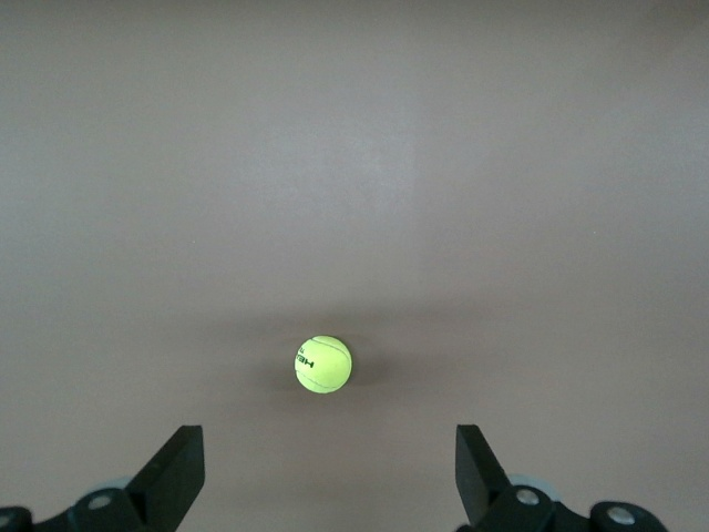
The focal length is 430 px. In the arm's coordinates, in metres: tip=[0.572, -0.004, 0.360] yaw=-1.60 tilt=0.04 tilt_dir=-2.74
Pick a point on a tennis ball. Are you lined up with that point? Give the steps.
Tennis ball: at (324, 359)
Spot straight below the gripper: (344, 283)
Gap right in the image ≈ -0.024 m
Gap up in the image ≈ -0.075 m
Image right, in the arm's axes = (cos(yaw), sin(yaw)) = (cos(-1.60), sin(-1.60)) = (-0.029, -1.000)
Image up, in the arm's axes = (-sin(yaw), cos(yaw)) = (1.000, -0.029)
Move = gap right × image right + gap up × image up = -0.024 × (-0.029, -1.000) + (-0.075) × (1.000, -0.029) = (-0.074, 0.026) m
Target = tip + move = (0.572, -0.004) + (-0.074, 0.026) = (0.498, 0.022) m
Length of the move = √((-0.074)² + 0.026²) = 0.078 m
Lined up (within 0.02 m)? 0.078 ≥ 0.02, so no
